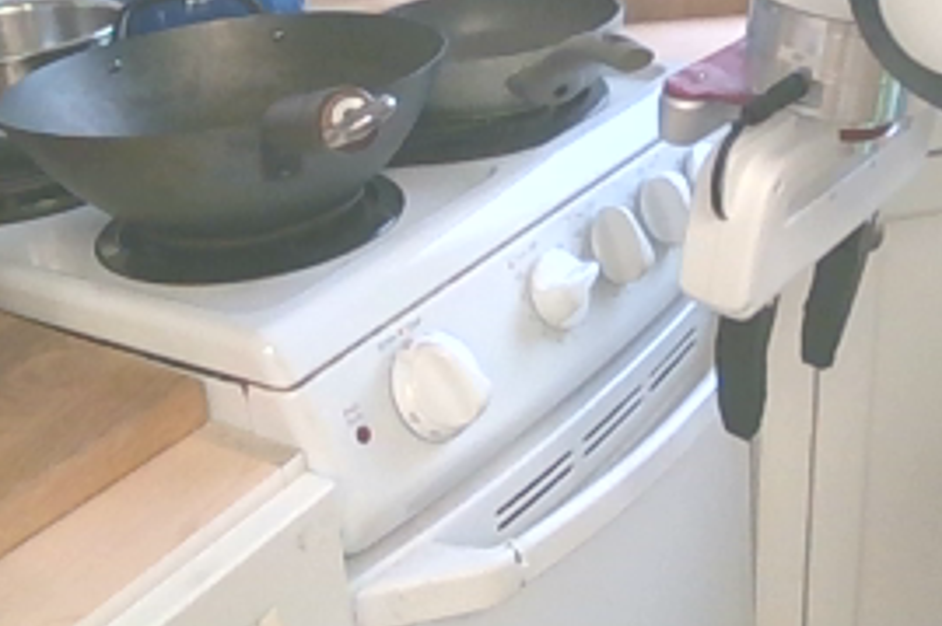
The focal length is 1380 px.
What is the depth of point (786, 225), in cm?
60.7
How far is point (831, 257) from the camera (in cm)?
72.7
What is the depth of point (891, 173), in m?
0.699
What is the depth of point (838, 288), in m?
0.731
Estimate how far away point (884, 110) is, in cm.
60.7
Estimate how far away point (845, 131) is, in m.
0.624
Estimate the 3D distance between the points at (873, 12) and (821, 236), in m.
0.178
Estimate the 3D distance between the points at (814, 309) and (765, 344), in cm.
10.1
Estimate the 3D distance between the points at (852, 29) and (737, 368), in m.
0.178
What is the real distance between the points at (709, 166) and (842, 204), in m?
0.098
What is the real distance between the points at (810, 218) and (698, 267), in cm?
6.3
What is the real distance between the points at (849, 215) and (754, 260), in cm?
9.8
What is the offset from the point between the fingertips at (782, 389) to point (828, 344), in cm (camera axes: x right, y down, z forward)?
2.8, -2.2, 2.1
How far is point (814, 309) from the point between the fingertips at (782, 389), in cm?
4.9
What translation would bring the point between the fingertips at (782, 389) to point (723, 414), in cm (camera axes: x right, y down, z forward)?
-3.6, 0.8, -3.4
